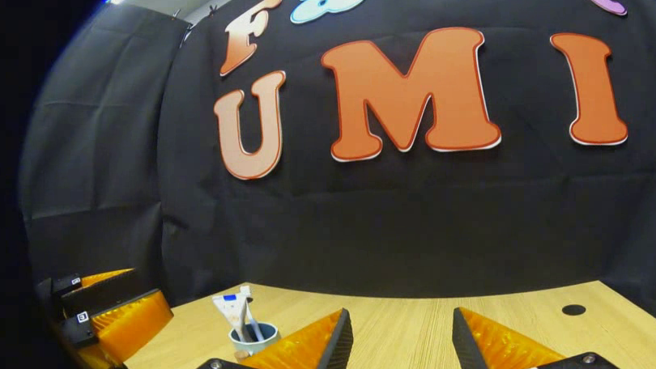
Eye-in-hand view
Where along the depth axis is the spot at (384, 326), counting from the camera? Somewhere near 45.1 centimetres.
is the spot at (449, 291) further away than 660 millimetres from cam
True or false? False
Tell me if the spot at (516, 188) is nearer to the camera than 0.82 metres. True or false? True
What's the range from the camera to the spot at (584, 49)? Somewhere near 25.1 centimetres.
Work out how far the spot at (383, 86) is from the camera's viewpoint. Depth: 46.5 centimetres.
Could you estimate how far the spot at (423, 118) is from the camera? 44.4 centimetres from the camera.
